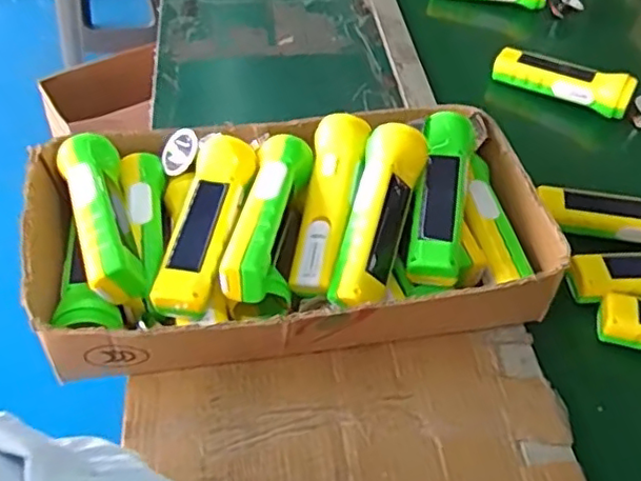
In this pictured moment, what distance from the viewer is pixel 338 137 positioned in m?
0.57

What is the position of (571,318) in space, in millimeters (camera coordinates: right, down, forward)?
(225, 70, 578)

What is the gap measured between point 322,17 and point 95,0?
1424 mm

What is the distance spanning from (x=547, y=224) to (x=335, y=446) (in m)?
0.25

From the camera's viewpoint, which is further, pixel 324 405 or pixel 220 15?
pixel 220 15

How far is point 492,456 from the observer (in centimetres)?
48.0

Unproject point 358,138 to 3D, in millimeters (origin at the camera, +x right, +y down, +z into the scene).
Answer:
(33, -90, 565)

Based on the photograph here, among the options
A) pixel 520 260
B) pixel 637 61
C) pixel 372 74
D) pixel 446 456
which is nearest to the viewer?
pixel 446 456

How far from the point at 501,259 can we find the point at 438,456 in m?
0.17

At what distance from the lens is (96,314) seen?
1.578 ft

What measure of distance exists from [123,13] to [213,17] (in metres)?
1.35

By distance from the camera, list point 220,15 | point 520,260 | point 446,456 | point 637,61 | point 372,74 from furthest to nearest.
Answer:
1. point 637,61
2. point 220,15
3. point 372,74
4. point 520,260
5. point 446,456

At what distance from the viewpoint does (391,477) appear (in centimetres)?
46.8

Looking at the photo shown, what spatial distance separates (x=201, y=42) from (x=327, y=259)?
0.45m

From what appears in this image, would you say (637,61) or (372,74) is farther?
(637,61)

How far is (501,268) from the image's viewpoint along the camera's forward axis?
54.3 centimetres

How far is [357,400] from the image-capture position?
506mm

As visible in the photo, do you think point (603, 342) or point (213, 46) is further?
point (213, 46)

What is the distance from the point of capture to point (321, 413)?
1.631 feet

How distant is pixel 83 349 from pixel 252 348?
12.7 centimetres

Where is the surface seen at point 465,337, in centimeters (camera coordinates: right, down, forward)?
(12.4, 8.3, 54.9)

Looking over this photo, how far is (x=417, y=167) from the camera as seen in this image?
54.5cm

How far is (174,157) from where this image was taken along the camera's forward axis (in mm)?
587
